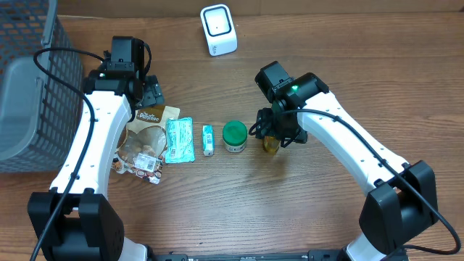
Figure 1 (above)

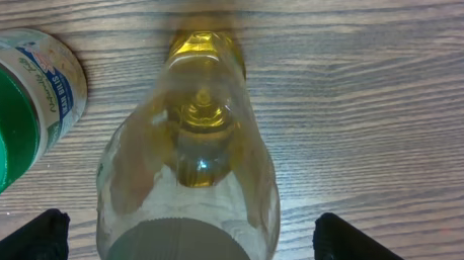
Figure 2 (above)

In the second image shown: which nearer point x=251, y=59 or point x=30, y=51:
point x=30, y=51
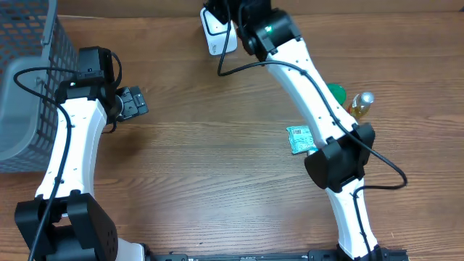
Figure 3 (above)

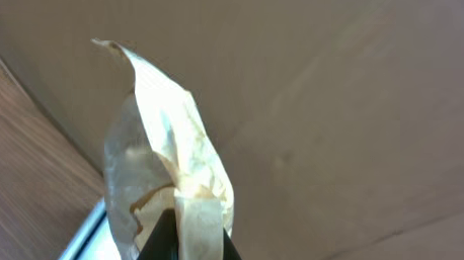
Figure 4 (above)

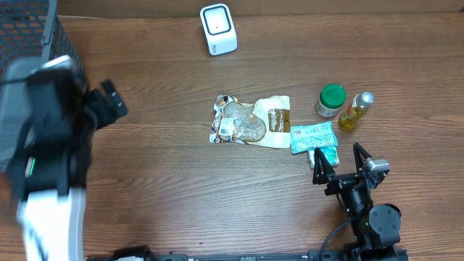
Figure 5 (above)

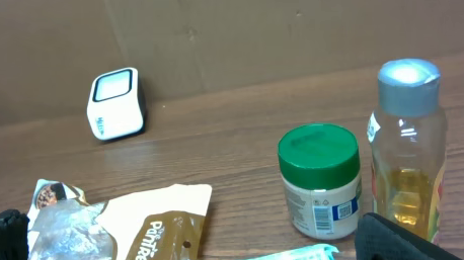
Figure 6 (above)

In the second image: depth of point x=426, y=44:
190 millimeters
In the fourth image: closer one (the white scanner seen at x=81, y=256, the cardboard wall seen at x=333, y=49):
the cardboard wall
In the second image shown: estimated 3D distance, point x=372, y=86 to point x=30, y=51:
187 millimeters
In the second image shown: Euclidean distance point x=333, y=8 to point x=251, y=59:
51 millimeters
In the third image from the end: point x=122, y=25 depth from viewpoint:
299 millimeters
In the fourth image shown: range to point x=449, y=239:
244 millimeters
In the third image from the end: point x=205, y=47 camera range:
264 millimeters
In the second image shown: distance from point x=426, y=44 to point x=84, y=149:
214 millimeters
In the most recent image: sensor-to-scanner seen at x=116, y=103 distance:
527 millimeters
